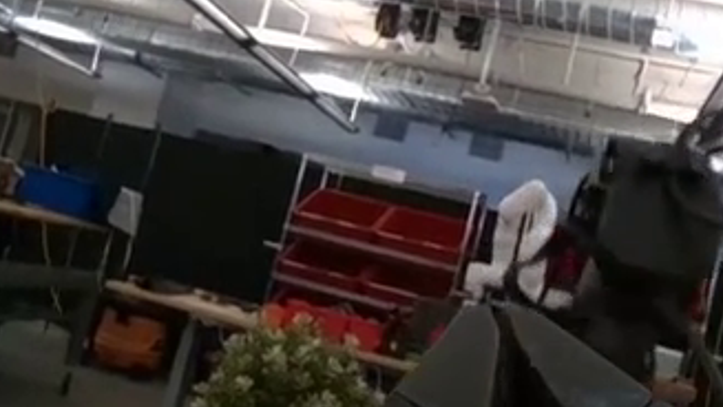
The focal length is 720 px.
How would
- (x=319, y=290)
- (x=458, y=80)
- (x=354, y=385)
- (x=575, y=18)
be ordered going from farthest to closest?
(x=458, y=80), (x=319, y=290), (x=575, y=18), (x=354, y=385)

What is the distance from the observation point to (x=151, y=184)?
4.18 meters

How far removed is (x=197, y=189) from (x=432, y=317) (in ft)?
5.69

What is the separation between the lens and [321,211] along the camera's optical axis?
4.00 metres

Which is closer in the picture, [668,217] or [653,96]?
[668,217]

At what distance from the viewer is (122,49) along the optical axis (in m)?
5.23

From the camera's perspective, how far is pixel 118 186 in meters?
4.12

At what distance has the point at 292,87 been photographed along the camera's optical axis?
5.03 meters

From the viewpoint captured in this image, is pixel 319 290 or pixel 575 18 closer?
pixel 575 18

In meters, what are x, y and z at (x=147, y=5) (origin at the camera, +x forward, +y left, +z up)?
(4.918, 1.388, 1.297)

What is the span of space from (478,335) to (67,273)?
164.99 inches

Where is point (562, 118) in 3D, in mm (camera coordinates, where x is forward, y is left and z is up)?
(4476, -1290, 544)

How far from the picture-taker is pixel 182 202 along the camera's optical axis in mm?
4113

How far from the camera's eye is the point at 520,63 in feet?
14.23

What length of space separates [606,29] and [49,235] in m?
3.08

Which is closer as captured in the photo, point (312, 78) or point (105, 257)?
point (105, 257)

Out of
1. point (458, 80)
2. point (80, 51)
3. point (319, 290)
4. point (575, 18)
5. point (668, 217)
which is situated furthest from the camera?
point (80, 51)

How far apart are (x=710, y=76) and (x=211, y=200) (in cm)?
297.2

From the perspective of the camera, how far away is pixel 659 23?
10.762ft

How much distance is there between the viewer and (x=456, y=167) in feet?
15.89

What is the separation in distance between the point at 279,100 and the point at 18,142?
1.76 meters

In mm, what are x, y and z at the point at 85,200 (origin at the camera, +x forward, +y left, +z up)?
(3954, 1438, 14)

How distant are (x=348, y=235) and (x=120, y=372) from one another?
192.3 cm
